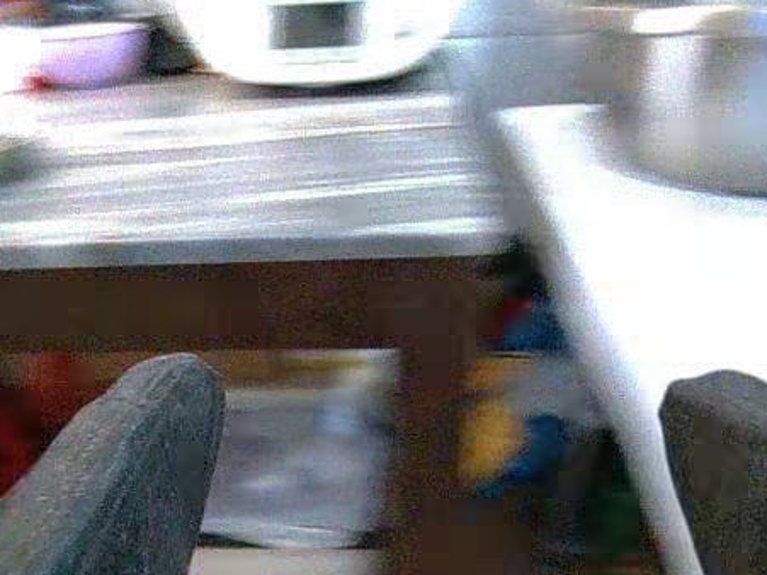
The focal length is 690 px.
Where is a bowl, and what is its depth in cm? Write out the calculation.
Pixel: (89, 55)
Opposite edges: (40, 57), (146, 52)
Span in pixels = √((146 − 40)² + (57 − 52)²) = 106 px
Actual span ≈ 12.7 cm
Distance = focal length × actual span ÷ span in pixels = 690 × 12.7 ÷ 106 = 82.7 cm
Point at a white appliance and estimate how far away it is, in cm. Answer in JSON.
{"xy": [271, 17], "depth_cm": 72.5}
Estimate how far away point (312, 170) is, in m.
0.487
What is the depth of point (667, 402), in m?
0.100
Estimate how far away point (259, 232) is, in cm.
38.9
